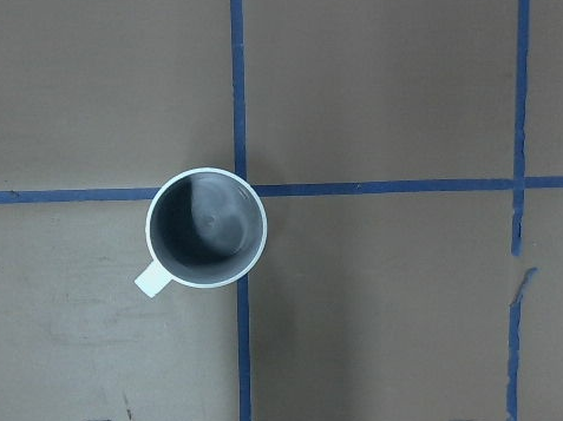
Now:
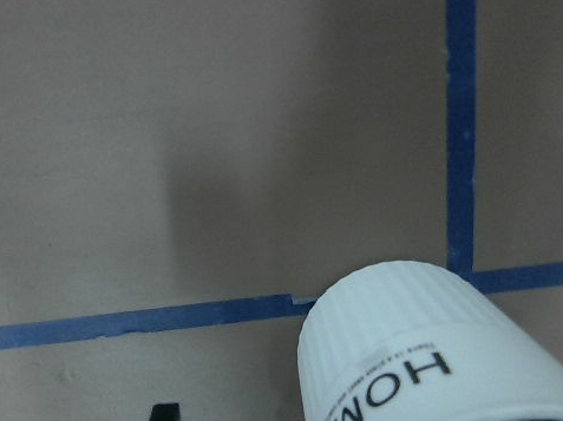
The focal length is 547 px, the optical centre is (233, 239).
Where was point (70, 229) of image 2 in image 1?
[70, 147]
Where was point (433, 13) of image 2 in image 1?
[228, 76]
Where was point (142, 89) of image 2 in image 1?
[110, 91]
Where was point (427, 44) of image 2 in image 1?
[225, 87]
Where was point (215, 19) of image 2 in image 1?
[142, 68]
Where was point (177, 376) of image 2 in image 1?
[108, 226]
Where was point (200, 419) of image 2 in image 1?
[116, 251]
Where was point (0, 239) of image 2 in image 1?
[38, 149]
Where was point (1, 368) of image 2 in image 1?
[25, 213]
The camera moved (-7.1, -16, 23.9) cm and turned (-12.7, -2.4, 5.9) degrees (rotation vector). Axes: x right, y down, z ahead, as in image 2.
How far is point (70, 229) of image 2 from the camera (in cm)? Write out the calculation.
In image 1: (70, 147)
Lens distortion: small
Without the rotation = (70, 147) rotated by (12.7, 2.4, -5.9) degrees = (70, 35)
Shift in y = 35 - 229 = -194 px
Pixels from centre = 35 - 239 = -204 px
Depth = (focal length * move down - pixels from centre * move ahead) / shift = (547 * (-16) - (-204) * 23.9) / (-194) = (-8752 - (-4875.6)) / (-194) = -3876.4 / (-194) = 20.0 cm
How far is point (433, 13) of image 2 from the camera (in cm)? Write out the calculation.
In image 1: (228, 76)
Lens distortion: small
Without the rotation = (228, 76) rotated by (12.7, 2.4, -5.9) degrees = (227, -67)
Shift in x = 227 - 433 = -206 px
Pixels from centre = 227 - 233 = -6 px
Depth = (focal length * move right - pixels from centre * move ahead) / shift = (547 * (-7.1) - (-6) * 23.9) / (-206) = (-3883.7 - (-143.4)) / (-206) = -3740.3 / (-206) = 18.2 cm
